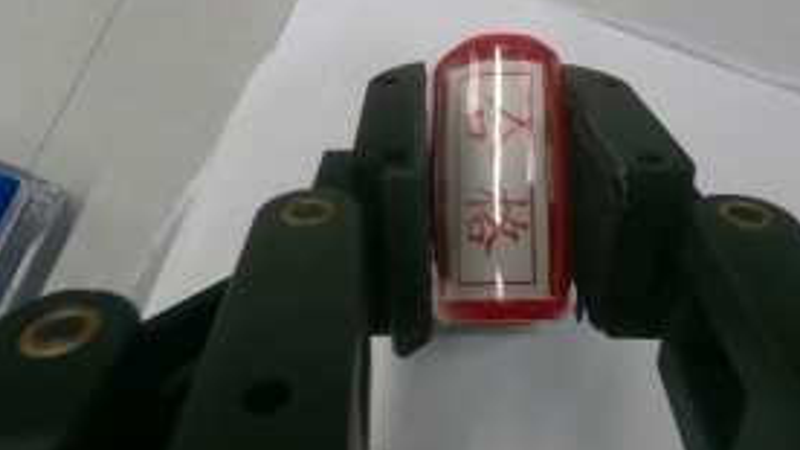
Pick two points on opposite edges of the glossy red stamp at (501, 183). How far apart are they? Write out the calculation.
True size: about 4.8 cm
Opposite edges: (501, 33), (501, 323)
Size in pixels = 323 - 33 = 290 px
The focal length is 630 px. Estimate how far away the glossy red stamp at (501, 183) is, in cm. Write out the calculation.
Depth = focal length * true size / size in pixels = 630 * 4.8 / 290 = 10.4 cm
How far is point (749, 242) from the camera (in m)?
0.074
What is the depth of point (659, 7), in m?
0.153
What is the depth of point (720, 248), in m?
0.073
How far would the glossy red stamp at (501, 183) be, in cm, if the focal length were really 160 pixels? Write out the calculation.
Depth = focal length * true size / size in pixels = 160 * 4.8 / 290 = 2.6 cm
